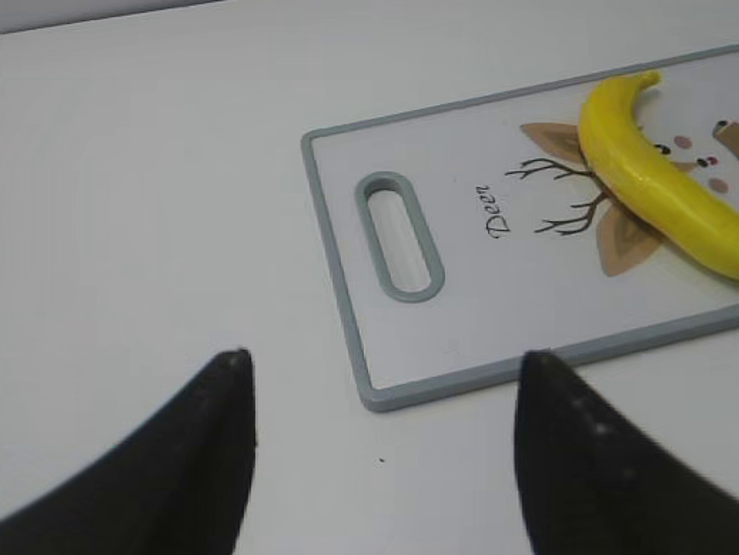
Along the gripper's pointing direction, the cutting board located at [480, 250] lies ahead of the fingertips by 30.5cm.
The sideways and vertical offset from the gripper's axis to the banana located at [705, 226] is 18.4cm right and 7.1cm down.
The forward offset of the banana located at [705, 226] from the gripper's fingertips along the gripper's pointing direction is 27.0cm.
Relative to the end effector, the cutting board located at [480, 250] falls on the right.
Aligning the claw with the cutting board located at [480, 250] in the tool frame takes 6.4cm right and 10.2cm down.
